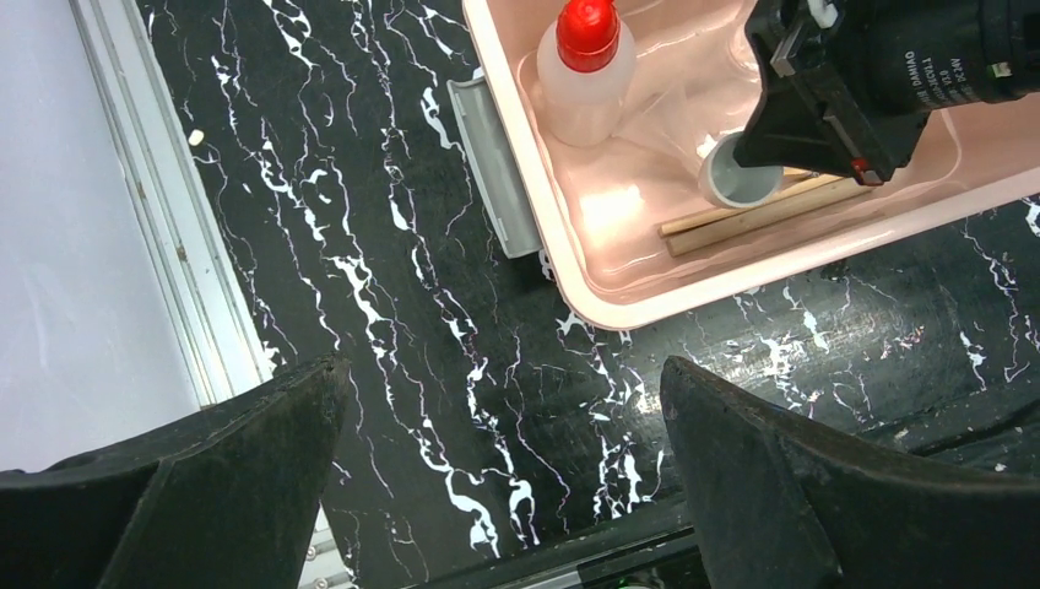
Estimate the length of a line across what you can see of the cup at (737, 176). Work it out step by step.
Actual size ≈ 4.7 cm
Edges: (709, 152), (765, 200)
Apparent size = sqrt((765 - 709)^2 + (200 - 152)^2) = 74 px
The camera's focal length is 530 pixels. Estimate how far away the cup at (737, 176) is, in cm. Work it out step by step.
Distance from the camera = focal length * actual size / apparent size = 530 * 4.7 / 74 = 33.7 cm
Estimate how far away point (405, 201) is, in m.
0.426
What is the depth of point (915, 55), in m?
0.194
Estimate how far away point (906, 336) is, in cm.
38.5
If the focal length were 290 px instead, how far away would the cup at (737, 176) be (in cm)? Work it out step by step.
Distance from the camera = focal length * actual size / apparent size = 290 * 4.7 / 74 = 18.4 cm
